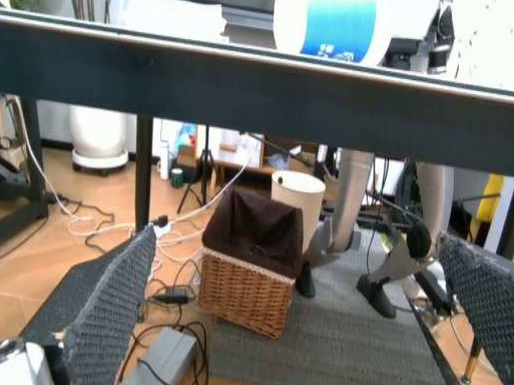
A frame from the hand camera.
(1) Can you estimate how long the wicker basket is (inches)?
Solution: 11.2
(2) In this picture, how far from the camera is the wicker basket (inches)?
Solution: 41.2
